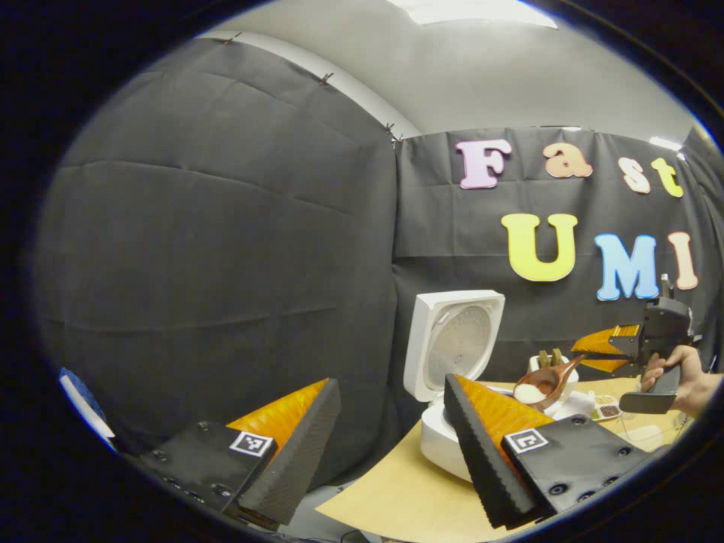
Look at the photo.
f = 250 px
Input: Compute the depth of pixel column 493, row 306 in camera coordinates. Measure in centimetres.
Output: Roughly 47 cm.
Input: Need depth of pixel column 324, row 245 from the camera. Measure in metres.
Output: Roughly 0.85 m.
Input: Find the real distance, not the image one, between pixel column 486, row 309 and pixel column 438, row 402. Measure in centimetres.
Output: Roughly 26 cm.
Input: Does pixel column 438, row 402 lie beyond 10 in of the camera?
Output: Yes.
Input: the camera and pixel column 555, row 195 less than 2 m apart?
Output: Yes.
